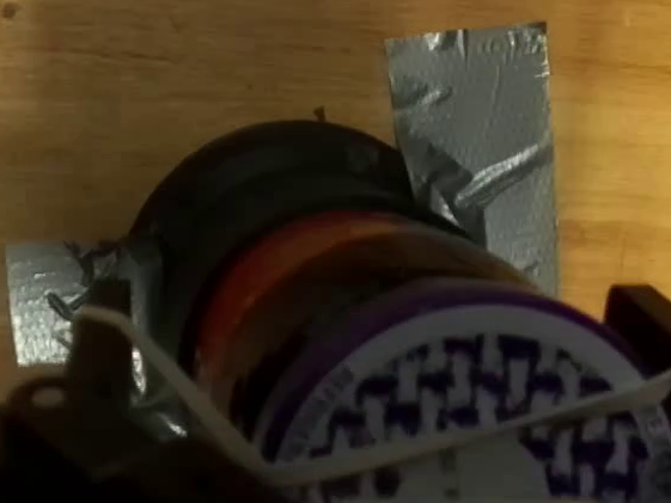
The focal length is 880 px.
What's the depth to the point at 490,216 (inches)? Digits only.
10.7

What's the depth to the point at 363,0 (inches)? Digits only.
9.8

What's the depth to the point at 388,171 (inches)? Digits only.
10.0

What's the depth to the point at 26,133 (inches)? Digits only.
9.2

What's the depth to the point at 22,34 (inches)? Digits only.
8.9

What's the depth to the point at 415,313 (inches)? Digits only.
5.4

